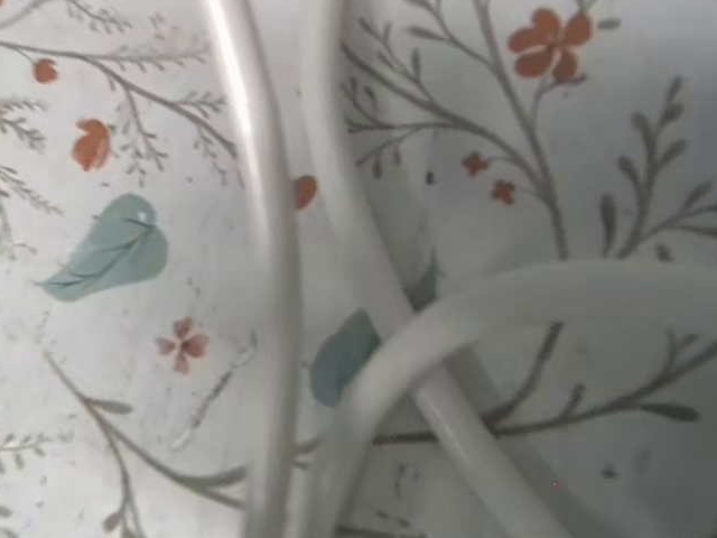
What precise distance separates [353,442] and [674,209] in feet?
0.209

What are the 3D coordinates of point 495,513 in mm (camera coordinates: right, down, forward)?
(20, 36, 137)

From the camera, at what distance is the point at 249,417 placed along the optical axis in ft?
0.493

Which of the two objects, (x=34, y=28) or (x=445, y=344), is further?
(x=34, y=28)

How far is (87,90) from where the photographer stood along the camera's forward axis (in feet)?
0.550

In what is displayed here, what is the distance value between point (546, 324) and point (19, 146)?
0.122 meters

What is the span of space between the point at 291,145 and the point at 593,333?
0.202 feet

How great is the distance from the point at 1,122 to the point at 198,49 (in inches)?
2.24

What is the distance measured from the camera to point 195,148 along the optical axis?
0.521 feet

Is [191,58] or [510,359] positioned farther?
[191,58]

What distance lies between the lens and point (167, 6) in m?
0.164

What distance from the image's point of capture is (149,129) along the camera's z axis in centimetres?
16.2

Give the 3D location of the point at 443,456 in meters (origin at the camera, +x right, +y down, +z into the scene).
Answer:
(0.012, 0.029, 0.141)

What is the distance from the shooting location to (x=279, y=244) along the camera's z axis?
5.99 inches

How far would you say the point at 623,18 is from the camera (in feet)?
0.461

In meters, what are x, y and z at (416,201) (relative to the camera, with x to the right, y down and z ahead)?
(0.009, -0.012, 0.146)

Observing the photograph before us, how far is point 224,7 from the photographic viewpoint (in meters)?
0.160

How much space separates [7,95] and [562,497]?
14.5 centimetres

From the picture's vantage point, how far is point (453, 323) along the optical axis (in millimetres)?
143
